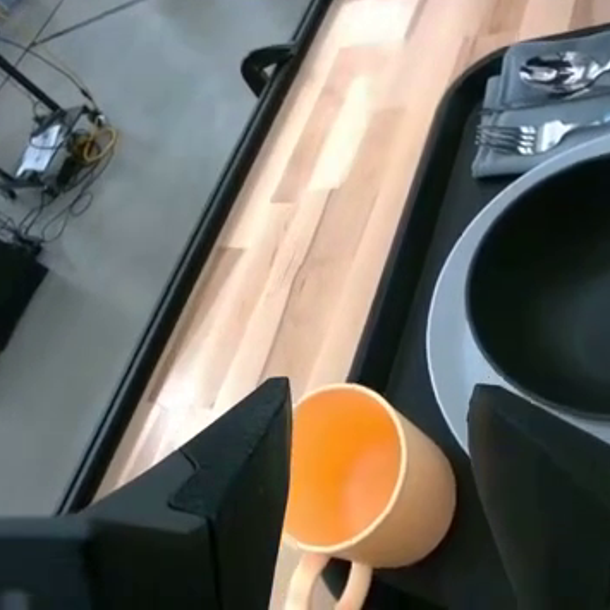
How far must you still advance to be level with the cup @ <359, 481> (inches)? -> 7.7
vertical offset of the cup @ <359, 481> from the tool axis in the gripper's own frame (inches)? Positive means up. -> -6.6
